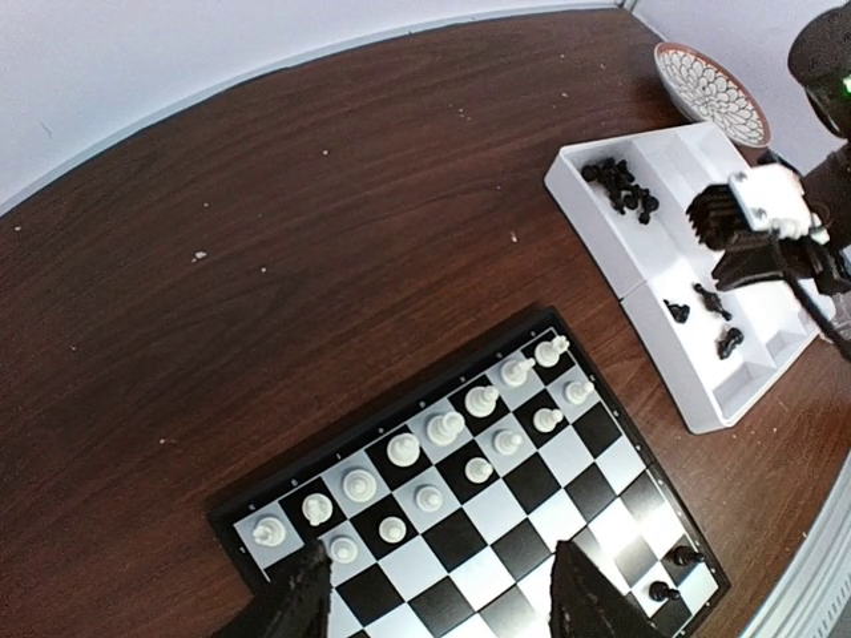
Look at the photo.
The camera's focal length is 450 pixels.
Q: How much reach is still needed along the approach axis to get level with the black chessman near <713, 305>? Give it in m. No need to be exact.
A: Approx. 0.28 m
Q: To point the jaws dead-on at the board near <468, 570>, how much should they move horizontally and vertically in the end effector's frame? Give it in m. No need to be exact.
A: 0.02 m right, 0.15 m down
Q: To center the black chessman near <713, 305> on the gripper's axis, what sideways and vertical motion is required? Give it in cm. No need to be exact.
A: 25 cm right, 4 cm down
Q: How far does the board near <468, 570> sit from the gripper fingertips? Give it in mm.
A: Approx. 186 mm
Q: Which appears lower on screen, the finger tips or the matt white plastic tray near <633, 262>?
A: The finger tips
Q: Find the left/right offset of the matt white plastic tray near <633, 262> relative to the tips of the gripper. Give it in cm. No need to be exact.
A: 15 cm right
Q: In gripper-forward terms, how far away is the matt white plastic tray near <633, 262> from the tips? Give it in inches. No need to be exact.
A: Approx. 10 in
